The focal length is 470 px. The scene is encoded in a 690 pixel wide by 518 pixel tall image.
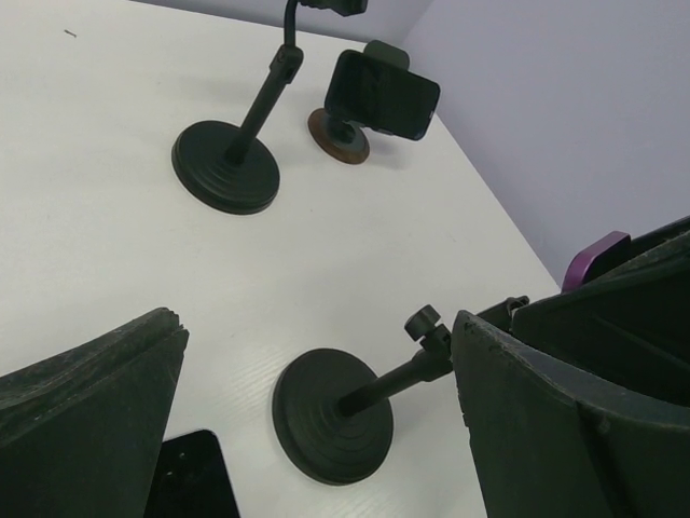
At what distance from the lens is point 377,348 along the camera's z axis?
46.8 centimetres

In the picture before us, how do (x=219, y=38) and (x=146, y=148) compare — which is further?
(x=219, y=38)

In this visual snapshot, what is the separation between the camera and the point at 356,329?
465 millimetres

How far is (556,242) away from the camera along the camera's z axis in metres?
0.780

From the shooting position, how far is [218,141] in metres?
0.474

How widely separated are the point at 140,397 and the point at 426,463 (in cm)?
37.0

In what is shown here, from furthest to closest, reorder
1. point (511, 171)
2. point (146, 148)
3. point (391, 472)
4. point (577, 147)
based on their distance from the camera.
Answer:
point (511, 171), point (577, 147), point (146, 148), point (391, 472)

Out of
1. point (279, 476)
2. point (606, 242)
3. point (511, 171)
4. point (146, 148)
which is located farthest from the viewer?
point (511, 171)

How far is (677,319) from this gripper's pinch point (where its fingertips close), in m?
0.128

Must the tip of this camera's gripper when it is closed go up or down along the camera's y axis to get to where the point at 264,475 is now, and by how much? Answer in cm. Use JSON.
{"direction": "down", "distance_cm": 14.1}

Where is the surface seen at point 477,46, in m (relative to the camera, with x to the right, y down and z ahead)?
(0.227, -0.365, 0.813)

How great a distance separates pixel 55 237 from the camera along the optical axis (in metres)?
0.345

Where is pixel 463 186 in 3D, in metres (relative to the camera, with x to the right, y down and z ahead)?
(0.186, -0.115, 0.748)

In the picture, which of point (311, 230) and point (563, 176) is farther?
point (563, 176)

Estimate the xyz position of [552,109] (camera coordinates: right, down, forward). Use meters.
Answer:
(0.327, -0.236, 0.748)

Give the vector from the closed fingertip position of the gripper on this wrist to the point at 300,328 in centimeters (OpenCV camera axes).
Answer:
(-3.2, 4.6, 27.9)

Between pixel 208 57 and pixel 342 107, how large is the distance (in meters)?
0.181

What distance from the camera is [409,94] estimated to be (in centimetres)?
56.9

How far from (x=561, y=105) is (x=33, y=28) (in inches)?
27.72

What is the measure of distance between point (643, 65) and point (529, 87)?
157mm

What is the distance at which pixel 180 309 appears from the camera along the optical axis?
373 mm

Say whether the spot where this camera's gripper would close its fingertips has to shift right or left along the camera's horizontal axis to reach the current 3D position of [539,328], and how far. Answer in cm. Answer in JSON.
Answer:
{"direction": "right", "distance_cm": 9.3}

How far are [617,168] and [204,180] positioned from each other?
1.967 feet

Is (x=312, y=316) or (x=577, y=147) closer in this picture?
(x=312, y=316)

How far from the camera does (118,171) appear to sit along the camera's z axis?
409 mm

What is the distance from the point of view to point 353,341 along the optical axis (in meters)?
0.454

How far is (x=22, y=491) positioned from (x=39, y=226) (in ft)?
1.091
